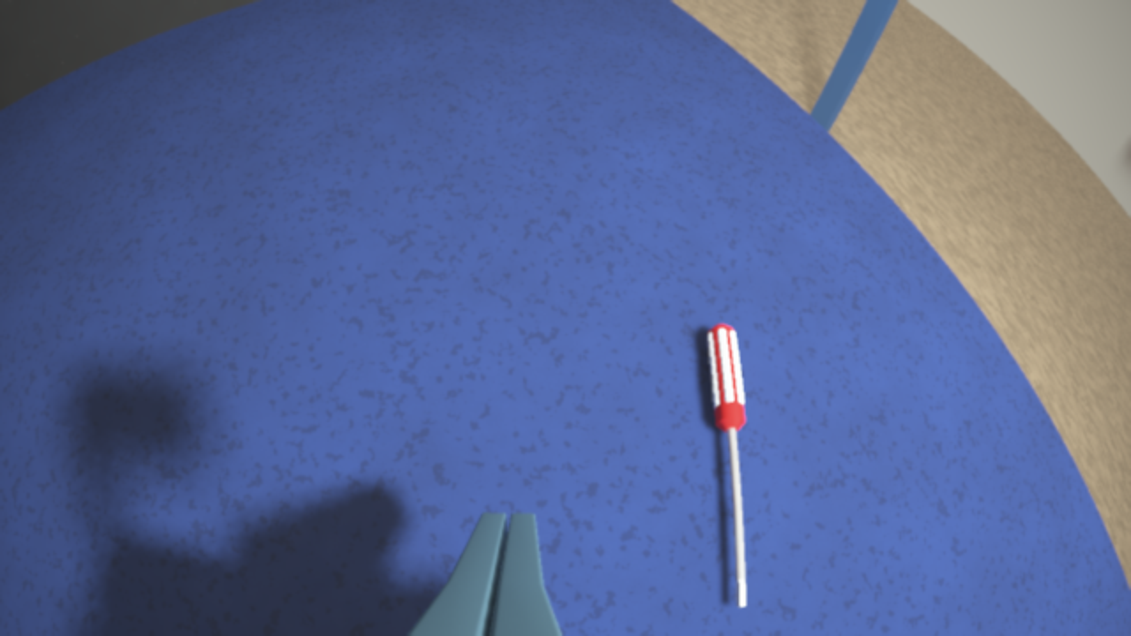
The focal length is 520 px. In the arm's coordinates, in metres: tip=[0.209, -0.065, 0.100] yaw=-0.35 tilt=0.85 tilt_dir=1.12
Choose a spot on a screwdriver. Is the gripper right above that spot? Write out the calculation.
Screwdriver: at (728, 424)
Where the gripper would land if lowered straight down: (503, 562)
Error right in the image ≈ 0.086 m
Error up in the image ≈ 0.051 m
Image right, in the arm's axes = (cos(yaw), sin(yaw)) = (cos(-0.35), sin(-0.35)) = (0.939, -0.343)
Image up, in the arm's axes = (-sin(yaw), cos(yaw)) = (0.343, 0.939)
Move = error right × image right + error up × image up = 0.086 × (0.939, -0.343) + 0.051 × (0.343, 0.939) = (0.098, 0.018) m
Target = tip + move = (0.209, -0.065) + (0.098, 0.018) = (0.307, -0.047) m
Length of the move = √(0.098² + 0.018²) = 0.100 m
Lined up (within 0.02 m)? 0.100 ≥ 0.02, so no
